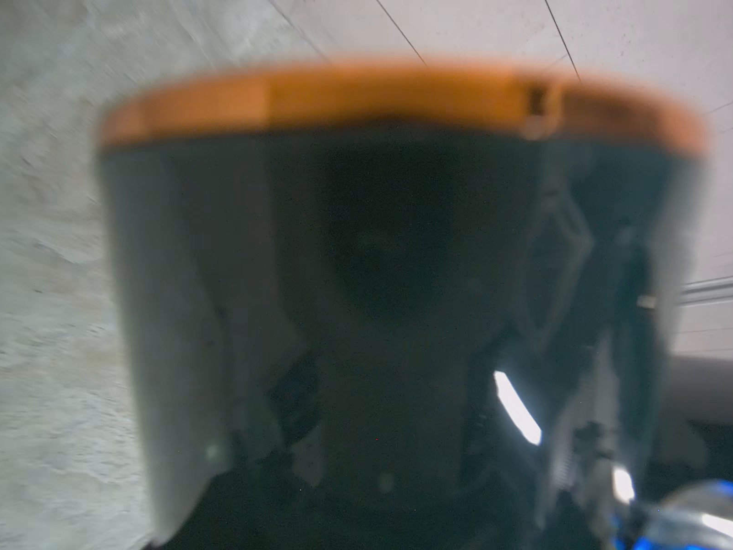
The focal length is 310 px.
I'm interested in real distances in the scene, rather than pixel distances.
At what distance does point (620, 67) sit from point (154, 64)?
1.488 feet

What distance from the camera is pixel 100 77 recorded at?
0.213 metres

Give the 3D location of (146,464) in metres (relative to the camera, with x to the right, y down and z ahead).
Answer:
(-0.131, 0.106, 0.186)

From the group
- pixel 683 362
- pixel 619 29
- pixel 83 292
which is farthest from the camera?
pixel 619 29

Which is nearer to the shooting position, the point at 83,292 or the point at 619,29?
the point at 83,292

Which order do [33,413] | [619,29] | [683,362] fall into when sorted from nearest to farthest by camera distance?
[683,362] → [33,413] → [619,29]

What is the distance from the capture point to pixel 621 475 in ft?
0.203

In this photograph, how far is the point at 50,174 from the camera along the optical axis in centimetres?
18.7

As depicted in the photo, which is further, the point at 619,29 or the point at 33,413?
the point at 619,29

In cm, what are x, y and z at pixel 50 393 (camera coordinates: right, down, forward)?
(-16.4, 5.8, 16.7)

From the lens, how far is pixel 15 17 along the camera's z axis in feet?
0.639

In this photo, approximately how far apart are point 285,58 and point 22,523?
354 mm

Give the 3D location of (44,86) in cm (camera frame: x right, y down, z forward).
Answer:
(-18.8, -10.3, 19.5)

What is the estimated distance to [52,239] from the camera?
0.181 metres

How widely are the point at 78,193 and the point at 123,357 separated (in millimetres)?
95

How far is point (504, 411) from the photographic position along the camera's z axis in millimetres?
74

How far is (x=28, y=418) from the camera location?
16.0 cm

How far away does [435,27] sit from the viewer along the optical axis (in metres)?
0.364

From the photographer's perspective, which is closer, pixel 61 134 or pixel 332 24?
pixel 61 134

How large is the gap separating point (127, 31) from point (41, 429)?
24.0cm

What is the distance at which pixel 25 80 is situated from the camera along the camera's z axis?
191 millimetres

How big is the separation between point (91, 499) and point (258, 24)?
0.359 m

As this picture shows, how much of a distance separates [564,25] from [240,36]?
1.076ft
